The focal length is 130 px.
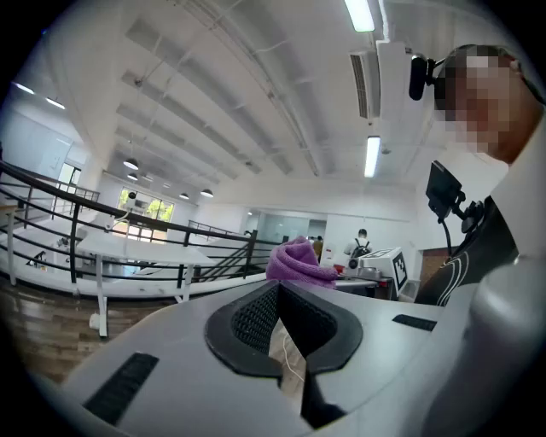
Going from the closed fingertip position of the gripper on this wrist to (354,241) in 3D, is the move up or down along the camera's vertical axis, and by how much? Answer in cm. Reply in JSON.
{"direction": "down", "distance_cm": 45.3}

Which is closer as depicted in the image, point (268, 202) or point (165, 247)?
point (165, 247)

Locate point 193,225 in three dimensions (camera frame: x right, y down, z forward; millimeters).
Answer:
(-5946, 616, 8200)

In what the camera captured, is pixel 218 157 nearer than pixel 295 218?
Yes

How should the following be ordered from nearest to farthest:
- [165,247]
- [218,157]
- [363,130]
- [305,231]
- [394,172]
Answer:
[165,247] → [363,130] → [394,172] → [218,157] → [305,231]

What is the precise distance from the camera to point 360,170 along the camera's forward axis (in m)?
3.403

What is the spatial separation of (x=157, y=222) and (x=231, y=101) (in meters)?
3.045

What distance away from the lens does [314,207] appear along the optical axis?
4304mm

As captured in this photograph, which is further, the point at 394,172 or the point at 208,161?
the point at 208,161

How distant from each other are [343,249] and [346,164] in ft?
8.227

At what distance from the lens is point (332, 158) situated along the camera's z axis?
3.412 m

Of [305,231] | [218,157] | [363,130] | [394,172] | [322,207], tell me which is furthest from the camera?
[305,231]

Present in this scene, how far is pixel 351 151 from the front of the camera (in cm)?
284.1

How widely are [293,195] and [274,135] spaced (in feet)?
7.461

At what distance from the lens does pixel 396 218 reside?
109.90 inches

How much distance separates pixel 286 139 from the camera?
11.081ft

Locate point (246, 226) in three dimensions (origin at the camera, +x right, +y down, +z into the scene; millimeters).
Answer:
(-1637, 503, 6682)

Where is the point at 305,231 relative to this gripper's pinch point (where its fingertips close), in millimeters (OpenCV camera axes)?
(1410, 672, 6158)

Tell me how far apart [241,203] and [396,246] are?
251.37 inches

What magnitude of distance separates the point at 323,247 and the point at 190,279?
344.4 centimetres

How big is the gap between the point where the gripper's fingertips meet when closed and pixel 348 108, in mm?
2937

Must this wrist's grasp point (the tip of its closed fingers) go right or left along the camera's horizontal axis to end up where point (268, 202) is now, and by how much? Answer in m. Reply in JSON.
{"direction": "left", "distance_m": 0.386}

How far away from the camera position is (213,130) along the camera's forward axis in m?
3.615

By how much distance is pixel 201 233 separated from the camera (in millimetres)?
1887

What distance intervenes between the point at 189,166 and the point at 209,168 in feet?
3.618

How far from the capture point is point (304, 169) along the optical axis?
463.0 cm

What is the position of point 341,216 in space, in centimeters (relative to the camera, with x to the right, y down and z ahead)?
(197.8, -2.2, 372.2)
